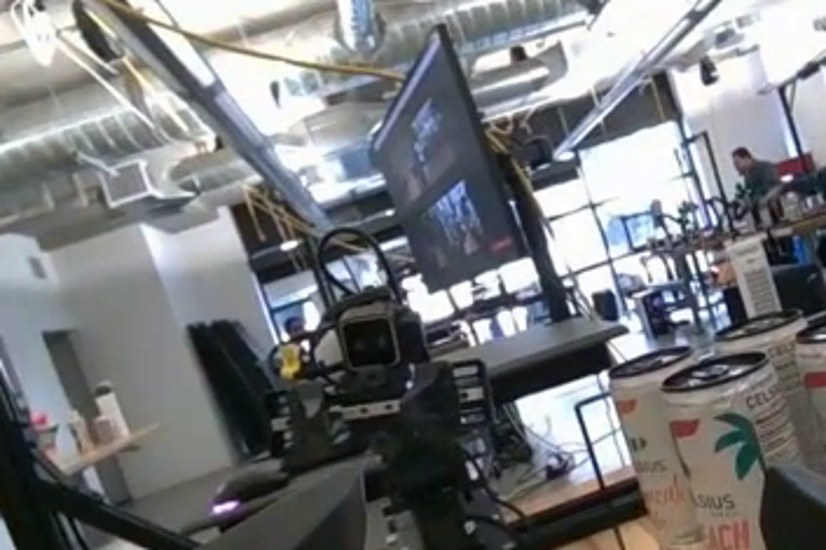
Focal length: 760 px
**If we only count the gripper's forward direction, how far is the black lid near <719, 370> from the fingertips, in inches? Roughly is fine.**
10 inches

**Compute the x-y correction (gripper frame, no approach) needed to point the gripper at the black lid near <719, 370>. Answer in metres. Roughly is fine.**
right: 0.09 metres, down: 0.08 metres

